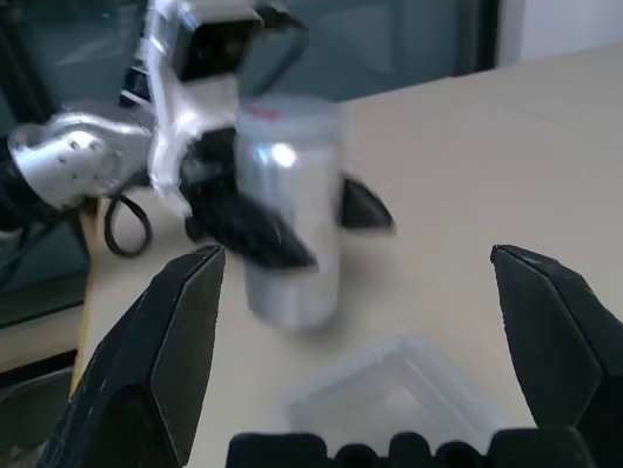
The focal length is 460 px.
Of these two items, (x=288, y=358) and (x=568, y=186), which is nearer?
(x=288, y=358)

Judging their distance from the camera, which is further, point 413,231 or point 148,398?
point 413,231

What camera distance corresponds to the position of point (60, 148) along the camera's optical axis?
1.041ft

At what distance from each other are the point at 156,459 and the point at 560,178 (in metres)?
0.508

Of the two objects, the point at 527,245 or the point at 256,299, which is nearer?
the point at 256,299

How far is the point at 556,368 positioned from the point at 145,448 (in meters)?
0.078

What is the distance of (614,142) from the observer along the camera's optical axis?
1.755 ft

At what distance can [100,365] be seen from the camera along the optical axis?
78mm

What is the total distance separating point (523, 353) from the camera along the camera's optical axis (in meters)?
0.104

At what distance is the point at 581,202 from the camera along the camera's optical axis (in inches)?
17.26

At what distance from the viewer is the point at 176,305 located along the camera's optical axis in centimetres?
9.1

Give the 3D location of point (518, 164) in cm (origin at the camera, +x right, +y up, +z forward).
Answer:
(23.9, 8.1, 52.5)

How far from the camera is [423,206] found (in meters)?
0.477

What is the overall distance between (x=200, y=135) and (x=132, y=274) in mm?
230

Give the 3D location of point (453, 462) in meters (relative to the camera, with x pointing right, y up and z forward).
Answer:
(0.019, -0.031, 0.062)

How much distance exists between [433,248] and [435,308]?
0.080 m

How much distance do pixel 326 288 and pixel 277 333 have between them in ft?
0.359

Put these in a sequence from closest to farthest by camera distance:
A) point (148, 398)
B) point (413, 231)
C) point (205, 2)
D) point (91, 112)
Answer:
point (148, 398) < point (205, 2) < point (91, 112) < point (413, 231)

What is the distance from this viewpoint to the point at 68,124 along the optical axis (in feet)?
1.039

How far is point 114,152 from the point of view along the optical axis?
0.330m

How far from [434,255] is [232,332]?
7.27 inches

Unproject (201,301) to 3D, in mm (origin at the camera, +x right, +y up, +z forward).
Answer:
(-25, -15, 106)

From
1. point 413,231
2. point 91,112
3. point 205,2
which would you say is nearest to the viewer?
point 205,2
